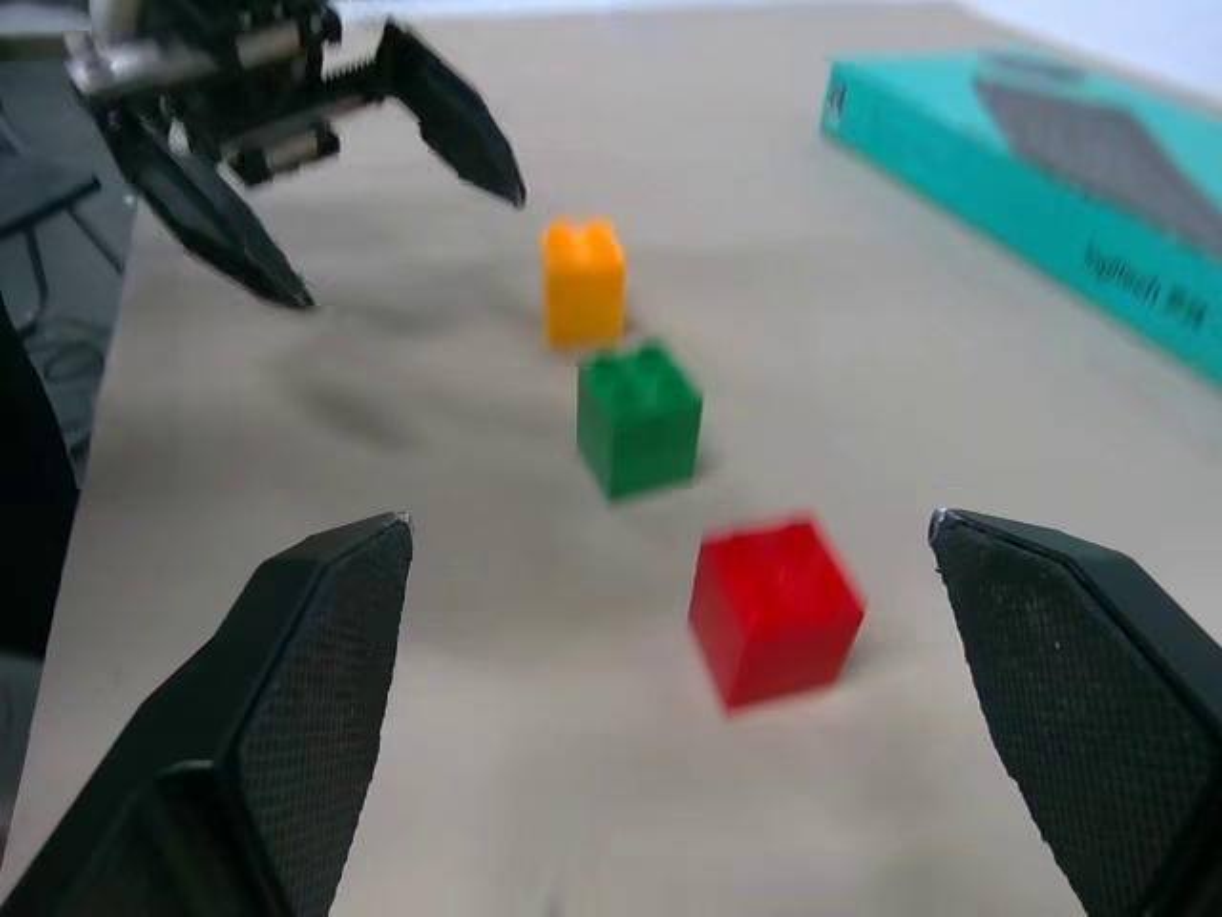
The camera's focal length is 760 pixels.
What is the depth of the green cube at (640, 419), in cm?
23.9
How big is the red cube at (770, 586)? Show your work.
Actual span: about 4.1 cm
Opposite edges: (754, 527), (798, 689)
Apparent span = sqrt((798 - 754)^2 + (689 - 527)^2) = 168 px
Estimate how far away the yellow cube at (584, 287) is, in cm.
29.1
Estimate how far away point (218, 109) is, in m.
0.23
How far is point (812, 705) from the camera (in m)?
0.19
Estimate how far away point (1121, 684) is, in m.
0.07
